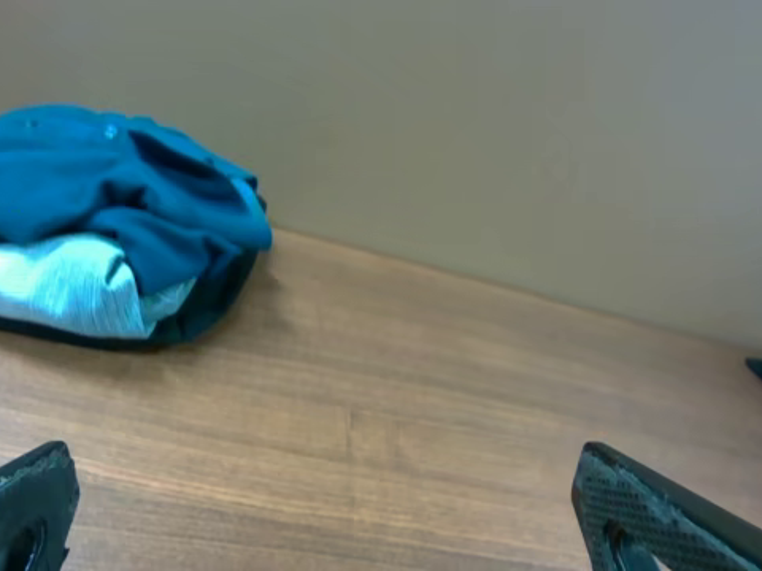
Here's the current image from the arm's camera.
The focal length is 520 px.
Is the target, the white garment seen at (x=54, y=283), left or right of where the fingers are?
Left, I think.
State the lateral offset of the blue fabric seen at (x=62, y=168) with respect to the gripper tips. I need it in centimetres.
18.3 cm to the left to line up with the blue fabric seen at (x=62, y=168).
How far must the jaws travel forward to reach the level of the blue fabric seen at (x=62, y=168), in centimetres?
28.1 cm more.
